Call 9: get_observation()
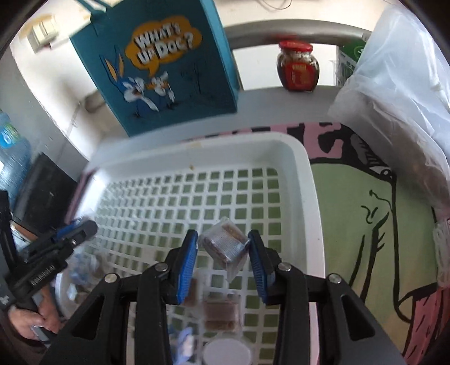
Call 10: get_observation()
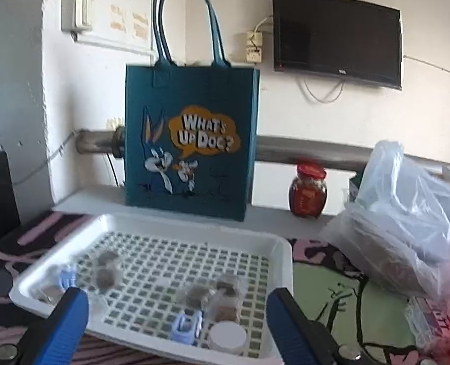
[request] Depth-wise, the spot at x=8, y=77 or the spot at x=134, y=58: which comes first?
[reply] the spot at x=8, y=77
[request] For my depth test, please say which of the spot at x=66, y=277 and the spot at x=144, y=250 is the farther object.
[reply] the spot at x=144, y=250
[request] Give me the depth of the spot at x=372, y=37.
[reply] around 137 centimeters
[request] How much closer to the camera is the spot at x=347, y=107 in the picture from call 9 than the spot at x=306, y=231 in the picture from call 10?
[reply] 39 centimeters
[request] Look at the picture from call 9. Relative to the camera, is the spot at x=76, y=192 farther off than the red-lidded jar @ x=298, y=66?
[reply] yes
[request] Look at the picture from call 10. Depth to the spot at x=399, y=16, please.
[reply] around 130 centimeters
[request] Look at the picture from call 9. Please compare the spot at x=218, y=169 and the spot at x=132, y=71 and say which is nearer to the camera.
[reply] the spot at x=218, y=169
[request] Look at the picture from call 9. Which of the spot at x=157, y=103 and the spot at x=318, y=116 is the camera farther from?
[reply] the spot at x=157, y=103
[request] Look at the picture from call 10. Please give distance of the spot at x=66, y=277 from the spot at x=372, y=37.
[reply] around 172 centimeters
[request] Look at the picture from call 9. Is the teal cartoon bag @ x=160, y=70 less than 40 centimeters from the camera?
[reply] yes
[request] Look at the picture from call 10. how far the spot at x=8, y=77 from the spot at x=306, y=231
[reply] around 71 centimeters
